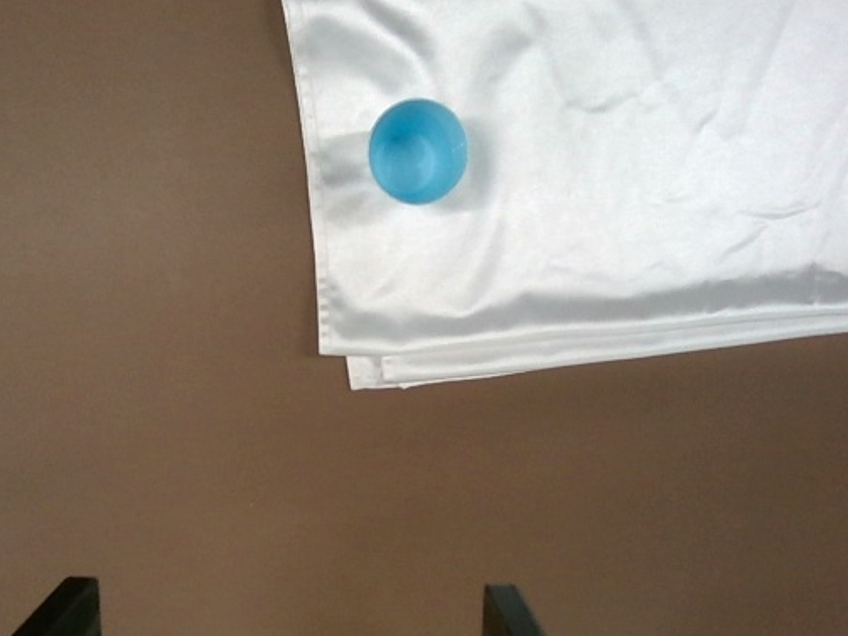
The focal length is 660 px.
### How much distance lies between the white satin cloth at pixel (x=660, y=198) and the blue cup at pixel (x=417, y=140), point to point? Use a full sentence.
The Euclidean distance from the white satin cloth at pixel (x=660, y=198) to the blue cup at pixel (x=417, y=140) measures 9.1 in.

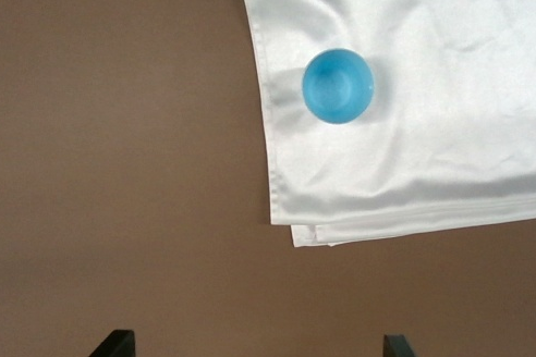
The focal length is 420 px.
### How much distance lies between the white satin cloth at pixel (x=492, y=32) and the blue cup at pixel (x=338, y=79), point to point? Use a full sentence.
The Euclidean distance from the white satin cloth at pixel (x=492, y=32) to the blue cup at pixel (x=338, y=79) measures 8.3 in.

